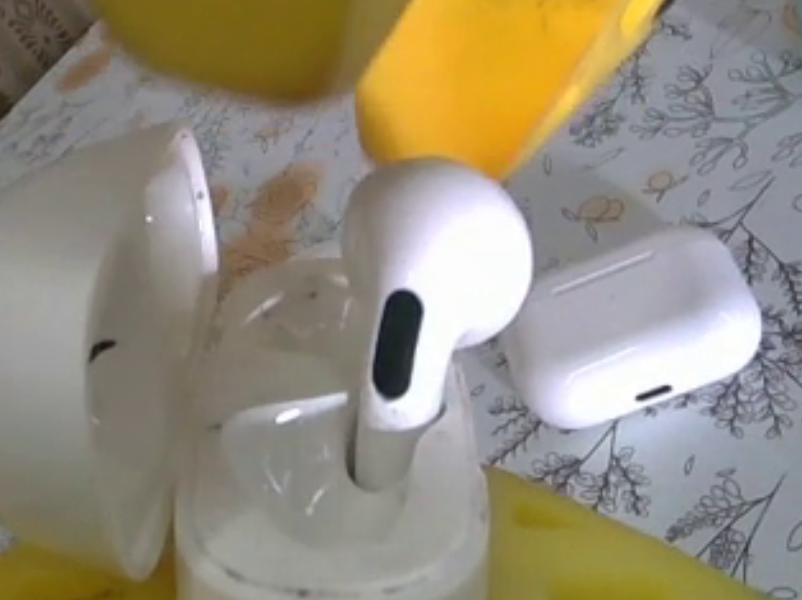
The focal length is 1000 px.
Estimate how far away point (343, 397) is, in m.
0.070
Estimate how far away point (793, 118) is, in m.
0.285
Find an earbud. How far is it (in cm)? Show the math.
Position in the image: (430, 261)
Opposite edges: (355, 328), (511, 319)
Size in pixels = √((511 - 355)² + (328 - 319)²) = 156 px
Real size ≈ 1.2 cm
Distance from the camera = focal length · real size / size in pixels = 1000 · 1.2 / 156 = 7.7 cm
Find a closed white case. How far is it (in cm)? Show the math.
Position in the image: (634, 328)
Opposite edges: (511, 371), (746, 285)
Size in pixels = √((746 - 511)² + (371 - 285)²) = 250 px
Real size ≈ 5.8 cm
Distance from the camera = focal length · real size / size in pixels = 1000 · 5.8 / 250 = 23.2 cm
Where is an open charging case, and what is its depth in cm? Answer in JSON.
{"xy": [328, 542], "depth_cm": 5.8}
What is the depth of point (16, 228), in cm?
6.6
